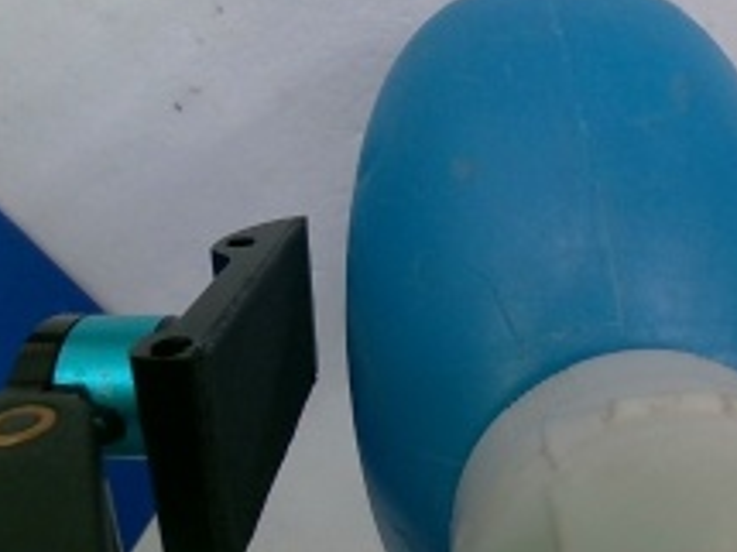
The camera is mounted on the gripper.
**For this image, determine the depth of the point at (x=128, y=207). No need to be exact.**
24 centimetres or so.

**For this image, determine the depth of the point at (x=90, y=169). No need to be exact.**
24 centimetres or so.

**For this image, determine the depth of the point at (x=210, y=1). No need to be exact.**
23 centimetres or so.

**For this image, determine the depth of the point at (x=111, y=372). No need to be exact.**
9 centimetres or so.

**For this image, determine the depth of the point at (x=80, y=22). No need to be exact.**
23 centimetres or so.

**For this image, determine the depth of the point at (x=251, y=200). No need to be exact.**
24 centimetres or so.

